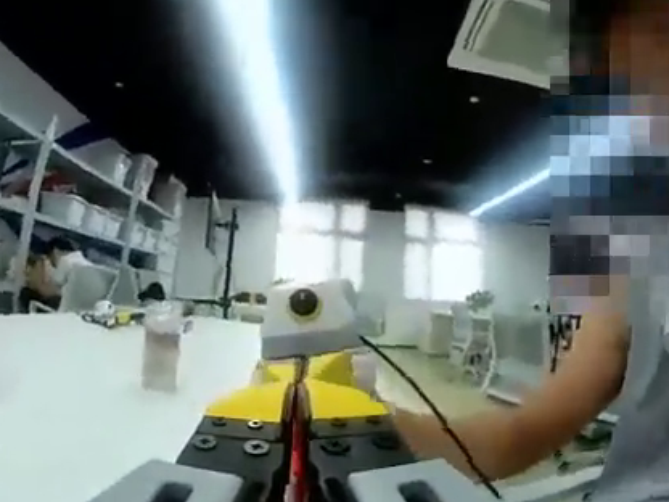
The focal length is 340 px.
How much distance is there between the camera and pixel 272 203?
497.0cm

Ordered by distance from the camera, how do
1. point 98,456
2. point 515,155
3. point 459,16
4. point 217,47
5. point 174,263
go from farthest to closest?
1. point 174,263
2. point 515,155
3. point 217,47
4. point 459,16
5. point 98,456

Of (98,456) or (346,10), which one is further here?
(346,10)

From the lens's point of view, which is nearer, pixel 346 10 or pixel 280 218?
pixel 346 10

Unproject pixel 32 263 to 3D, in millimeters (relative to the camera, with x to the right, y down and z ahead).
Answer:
(-2269, 147, 1811)

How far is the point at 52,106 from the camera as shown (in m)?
2.19

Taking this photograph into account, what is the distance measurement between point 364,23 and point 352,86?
2.314 ft

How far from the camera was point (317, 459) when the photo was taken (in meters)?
0.07

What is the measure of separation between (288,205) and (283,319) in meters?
4.80

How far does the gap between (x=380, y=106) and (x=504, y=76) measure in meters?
1.17

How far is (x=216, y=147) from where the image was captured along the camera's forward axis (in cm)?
361.8

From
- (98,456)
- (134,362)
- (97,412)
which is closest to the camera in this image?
(98,456)

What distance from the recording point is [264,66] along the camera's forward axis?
7.250ft

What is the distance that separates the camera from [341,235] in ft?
15.97

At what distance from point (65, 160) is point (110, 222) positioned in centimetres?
90.0

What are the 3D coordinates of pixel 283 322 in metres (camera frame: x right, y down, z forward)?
(-0.040, 0.058, 0.266)

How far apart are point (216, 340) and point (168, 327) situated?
2.263ft

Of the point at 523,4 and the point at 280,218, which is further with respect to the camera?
the point at 280,218

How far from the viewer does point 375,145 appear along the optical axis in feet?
11.24

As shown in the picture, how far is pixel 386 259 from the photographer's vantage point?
480.6 cm

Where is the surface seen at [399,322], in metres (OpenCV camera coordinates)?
(0.917, 1.006, 4.633)

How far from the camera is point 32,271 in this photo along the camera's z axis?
1.74 metres

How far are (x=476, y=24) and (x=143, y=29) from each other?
2250 mm
